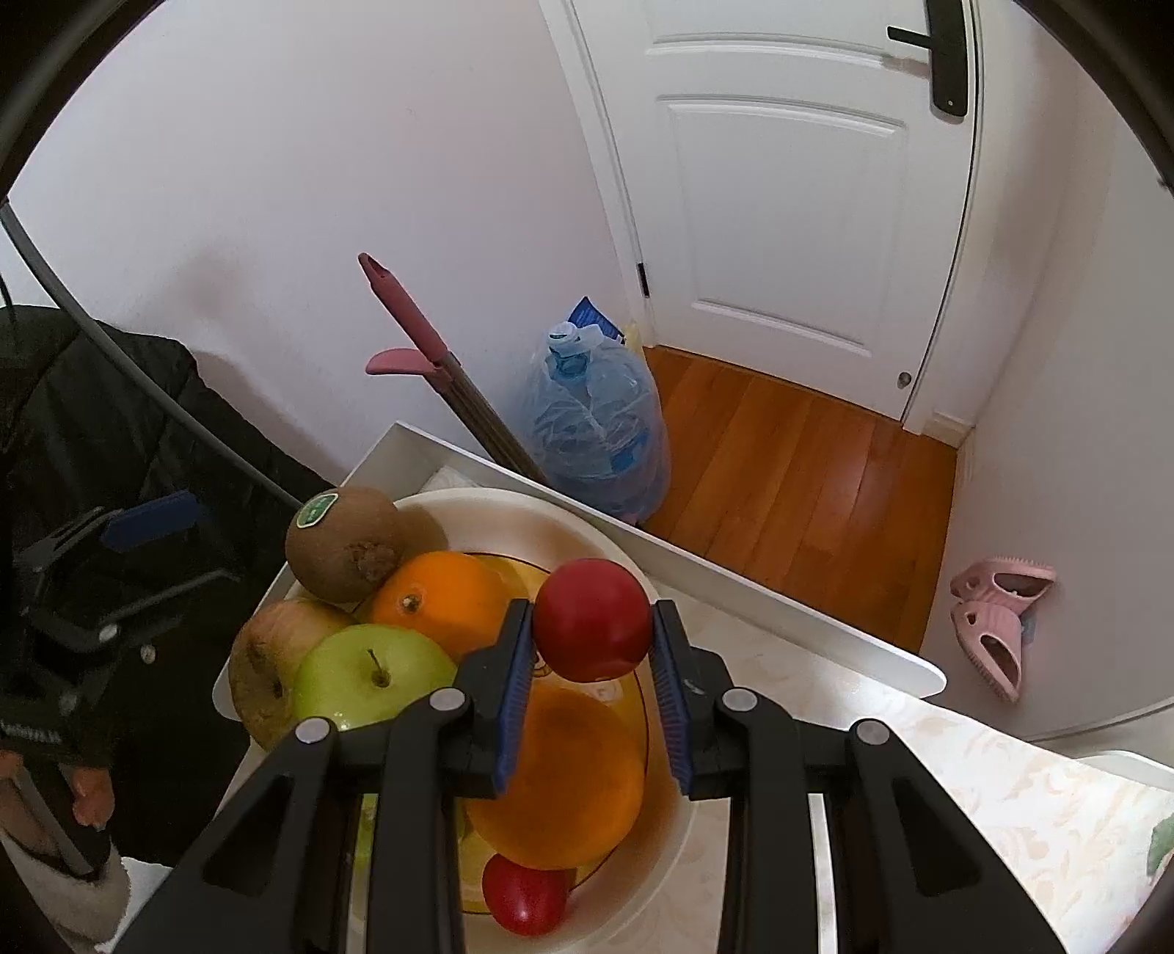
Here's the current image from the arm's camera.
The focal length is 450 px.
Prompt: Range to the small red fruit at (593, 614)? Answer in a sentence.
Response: Measured from the camera, the small red fruit at (593, 614) is 10 centimetres away.

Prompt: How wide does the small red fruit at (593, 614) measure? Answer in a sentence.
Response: The small red fruit at (593, 614) has a width of 3 centimetres.

